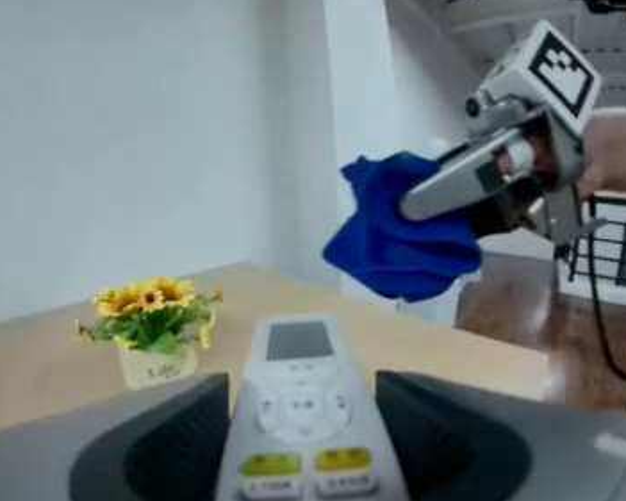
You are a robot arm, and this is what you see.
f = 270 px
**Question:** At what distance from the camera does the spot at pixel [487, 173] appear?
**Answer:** 16.1 cm.

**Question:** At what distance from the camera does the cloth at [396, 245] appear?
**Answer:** 19.7 cm.

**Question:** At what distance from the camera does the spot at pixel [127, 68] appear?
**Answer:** 62.7 cm.

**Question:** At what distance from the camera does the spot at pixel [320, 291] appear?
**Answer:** 71.2 cm.

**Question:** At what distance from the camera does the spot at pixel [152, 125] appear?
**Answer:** 72.5 cm.

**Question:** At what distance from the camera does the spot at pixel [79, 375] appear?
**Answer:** 34.4 cm.

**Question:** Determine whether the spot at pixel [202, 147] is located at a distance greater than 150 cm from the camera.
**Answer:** No.

